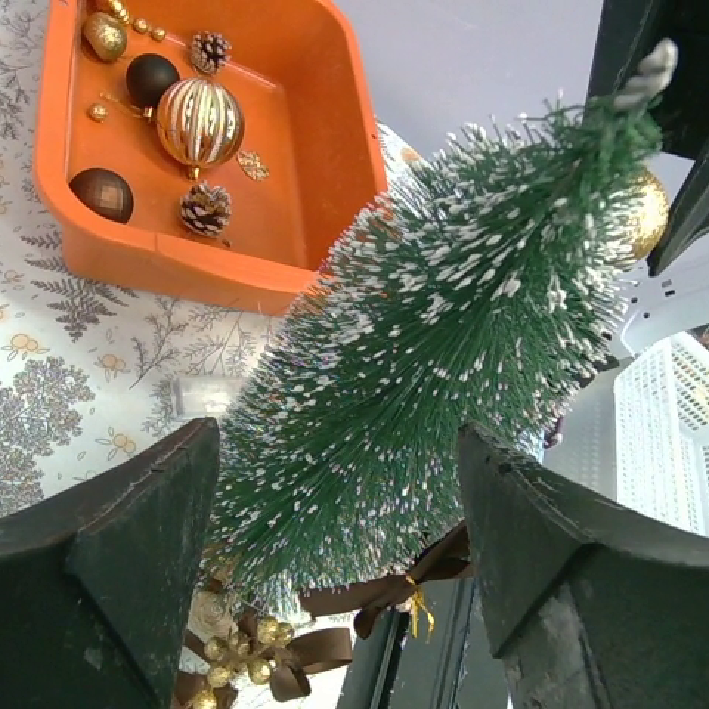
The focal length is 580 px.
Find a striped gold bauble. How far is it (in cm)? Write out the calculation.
Location: (200, 118)
Edge pixels: (165, 146), (235, 99)
Size in pixels = √((235 - 165)² + (146 - 99)²) = 84 px
True size ≈ 7.3 cm
Distance = focal length · true size / size in pixels = 580 · 7.3 / 84 = 50.4 cm
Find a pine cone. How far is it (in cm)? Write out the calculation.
Location: (210, 52)
Edge pixels: (191, 51), (229, 56)
Size in pixels = √((229 - 191)² + (56 - 51)²) = 38 px
True size ≈ 3.8 cm
Distance = focal length · true size / size in pixels = 580 · 3.8 / 38 = 58.0 cm
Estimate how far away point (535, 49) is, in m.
0.69
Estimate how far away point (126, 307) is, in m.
0.45
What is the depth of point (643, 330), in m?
0.53
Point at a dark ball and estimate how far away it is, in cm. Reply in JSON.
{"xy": [98, 188], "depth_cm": 41.9}
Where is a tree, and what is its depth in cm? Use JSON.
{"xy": [463, 303], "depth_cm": 12.0}
